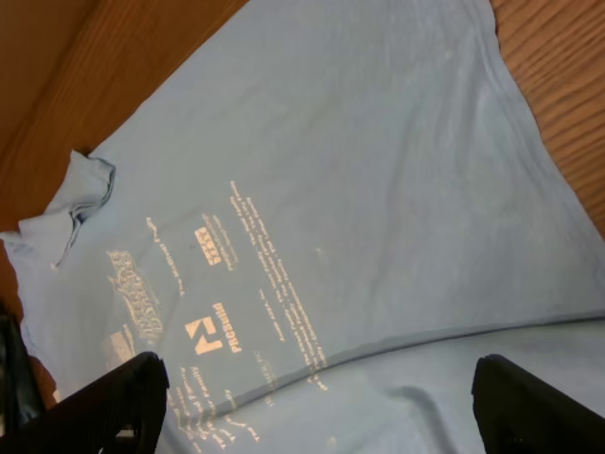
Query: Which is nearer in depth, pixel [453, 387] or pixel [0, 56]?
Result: pixel [453, 387]
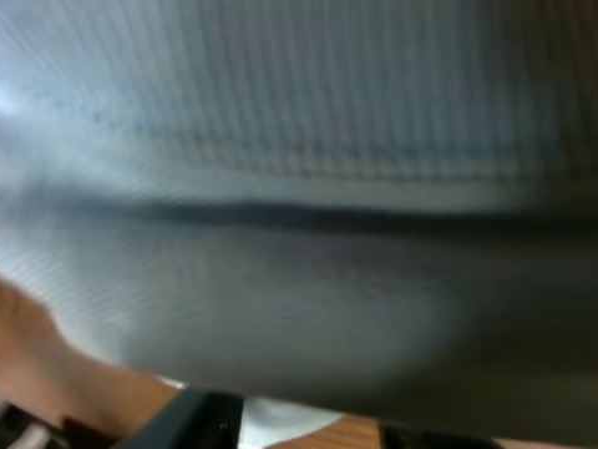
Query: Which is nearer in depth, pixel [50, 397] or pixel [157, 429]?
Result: pixel [157, 429]
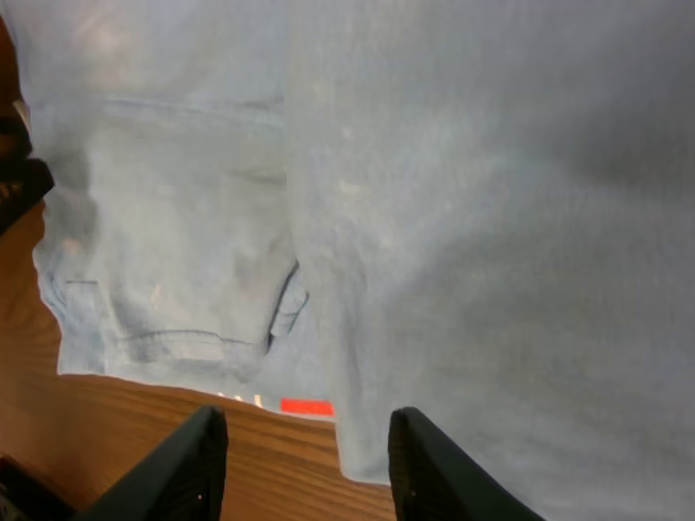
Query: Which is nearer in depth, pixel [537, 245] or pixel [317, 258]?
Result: pixel [537, 245]
